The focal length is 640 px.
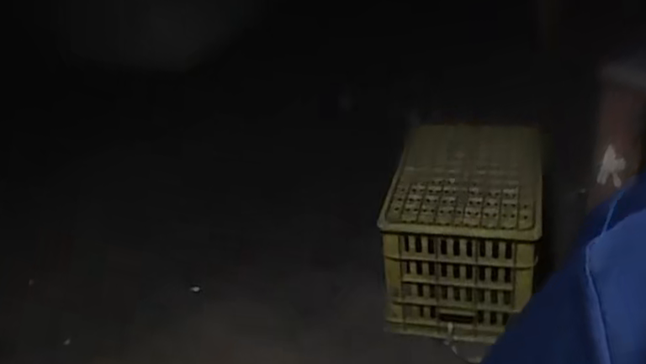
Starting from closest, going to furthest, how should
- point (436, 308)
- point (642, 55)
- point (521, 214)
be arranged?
point (642, 55) → point (521, 214) → point (436, 308)

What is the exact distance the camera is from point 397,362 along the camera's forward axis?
1.299m

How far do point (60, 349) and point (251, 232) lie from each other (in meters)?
0.486

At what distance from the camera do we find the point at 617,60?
2.373ft

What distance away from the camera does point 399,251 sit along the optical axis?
1.243 m

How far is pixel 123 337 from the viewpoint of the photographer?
1.458m

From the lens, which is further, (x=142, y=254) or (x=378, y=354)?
(x=142, y=254)

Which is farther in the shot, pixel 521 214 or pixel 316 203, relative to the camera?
pixel 316 203

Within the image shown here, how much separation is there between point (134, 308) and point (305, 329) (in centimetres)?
41.8

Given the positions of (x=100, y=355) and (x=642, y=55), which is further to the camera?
(x=100, y=355)

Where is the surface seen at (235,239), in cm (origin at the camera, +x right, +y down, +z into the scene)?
(-20.4, 13.5, 152.3)

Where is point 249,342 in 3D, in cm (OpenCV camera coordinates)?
(-15.9, 34.8, 139.2)

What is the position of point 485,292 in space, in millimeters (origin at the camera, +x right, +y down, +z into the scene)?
(319, 218, 1239)

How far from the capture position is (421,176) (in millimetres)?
1325

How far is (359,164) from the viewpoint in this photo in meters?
1.440

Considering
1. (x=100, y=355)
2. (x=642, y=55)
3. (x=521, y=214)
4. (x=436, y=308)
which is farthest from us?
(x=100, y=355)

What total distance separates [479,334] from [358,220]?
0.384 metres

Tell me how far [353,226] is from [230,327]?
1.191 feet

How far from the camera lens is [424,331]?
4.399 feet

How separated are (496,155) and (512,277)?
10.92 inches

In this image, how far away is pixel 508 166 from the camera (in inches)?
51.50

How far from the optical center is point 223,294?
157.7 cm

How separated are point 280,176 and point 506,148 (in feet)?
1.636
